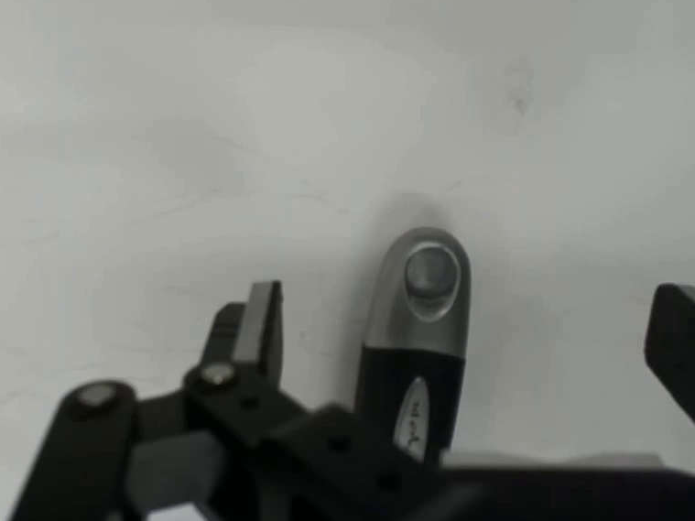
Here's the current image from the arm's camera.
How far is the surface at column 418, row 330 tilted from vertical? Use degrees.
68
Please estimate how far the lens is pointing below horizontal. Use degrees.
73
